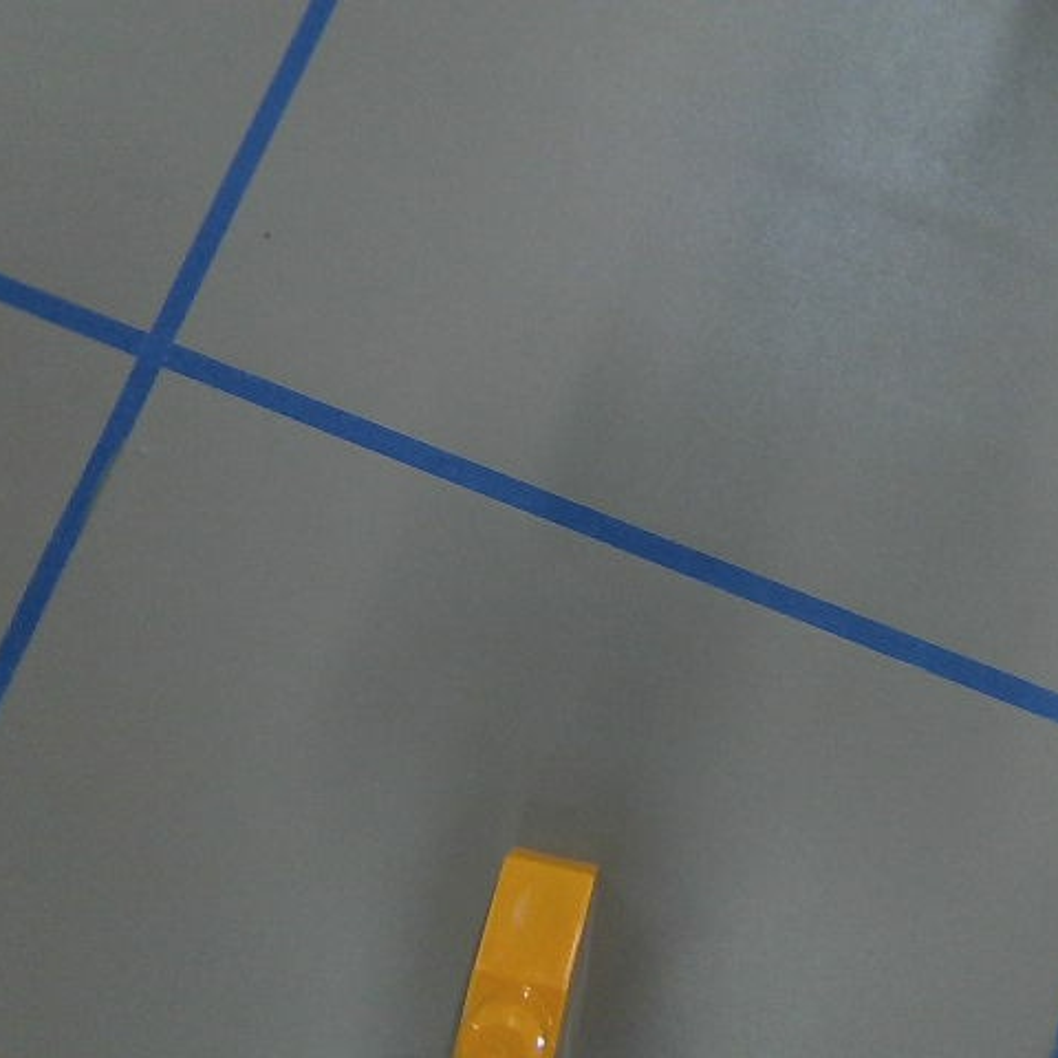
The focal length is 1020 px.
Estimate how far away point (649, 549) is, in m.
0.374
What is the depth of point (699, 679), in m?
0.369
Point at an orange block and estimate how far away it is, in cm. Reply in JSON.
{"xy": [521, 979], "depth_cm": 32.2}
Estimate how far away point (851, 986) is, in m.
0.356
